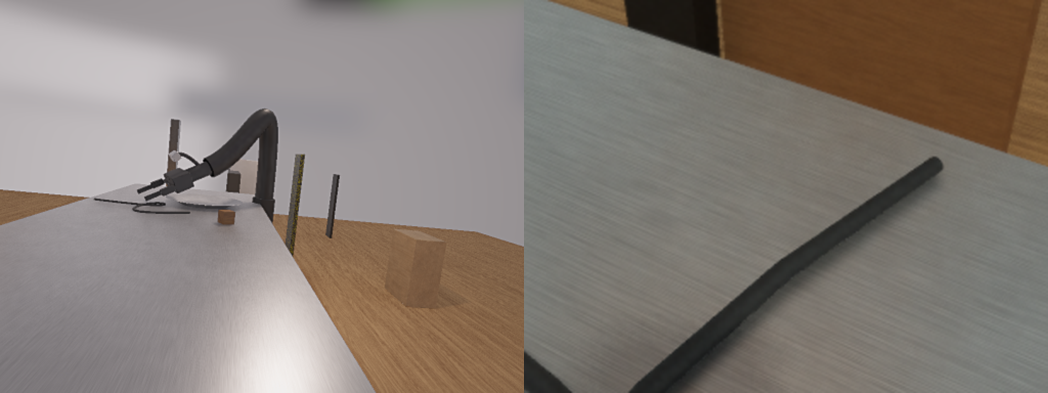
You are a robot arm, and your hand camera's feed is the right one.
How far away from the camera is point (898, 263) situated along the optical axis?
8.18 inches

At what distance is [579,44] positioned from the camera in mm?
326

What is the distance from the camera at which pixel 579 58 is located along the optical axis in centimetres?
31.6

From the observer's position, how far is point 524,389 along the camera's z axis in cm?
17.0

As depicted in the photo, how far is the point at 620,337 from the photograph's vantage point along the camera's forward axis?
186mm

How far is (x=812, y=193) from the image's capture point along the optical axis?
0.237 m

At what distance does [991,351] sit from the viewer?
0.178 metres

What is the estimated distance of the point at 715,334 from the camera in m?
0.179

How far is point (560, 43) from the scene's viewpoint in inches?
12.88
